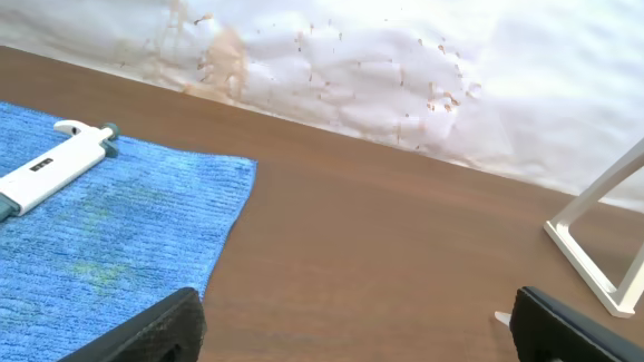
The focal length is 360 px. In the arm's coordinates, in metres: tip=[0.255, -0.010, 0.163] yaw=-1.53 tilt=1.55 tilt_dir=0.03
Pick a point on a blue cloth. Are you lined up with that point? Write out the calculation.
Blue cloth: pixel (119, 241)
Going straight down, the gripper lands: below the image
Error right in the image ≈ -0.154 m
Error up in the image ≈ 0.152 m
Image right, in the arm's axes = (cos(yaw), sin(yaw)) = (cos(-1.53), sin(-1.53)) = (0.041, -0.999)
Image up, in the arm's axes = (-sin(yaw), cos(yaw)) = (0.999, 0.041)
Move = error right * image right + error up * image up = -0.154 * (0.041, -0.999) + 0.152 * (0.999, 0.041) = (0.146, 0.160) m
New position = tip + move = (0.255, -0.010) + (0.146, 0.160) = (0.401, 0.150) m
Length of the move = sqrt(0.146^2 + 0.160^2) = 0.217 m
Lined up (within 0.02 m)? 0.217 >= 0.02, so no
